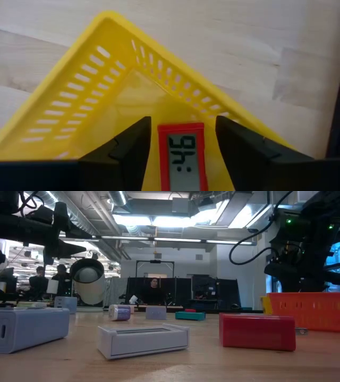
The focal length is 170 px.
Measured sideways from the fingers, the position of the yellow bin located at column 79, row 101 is 7.6 centimetres to the left.
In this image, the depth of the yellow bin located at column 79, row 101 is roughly 12.6 centimetres.
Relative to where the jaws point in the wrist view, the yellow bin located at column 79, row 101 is 0.7 centimetres up.
